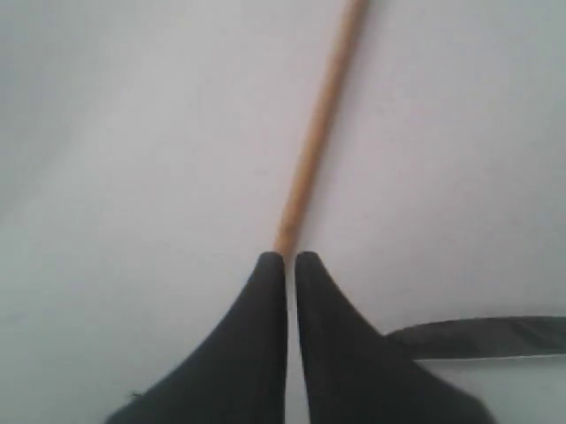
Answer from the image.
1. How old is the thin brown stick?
I can't tell the stick's age from a photo.
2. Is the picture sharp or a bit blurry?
A bit blurry
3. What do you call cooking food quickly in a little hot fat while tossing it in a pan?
Sautéing
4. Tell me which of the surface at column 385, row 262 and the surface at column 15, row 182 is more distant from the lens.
It's the surface at column 15, row 182.
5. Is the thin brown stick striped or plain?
Plain
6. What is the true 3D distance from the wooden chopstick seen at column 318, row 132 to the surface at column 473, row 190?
About 7.0 cm apart.
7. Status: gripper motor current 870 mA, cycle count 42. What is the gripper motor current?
The gripper motor current is 870 mA.
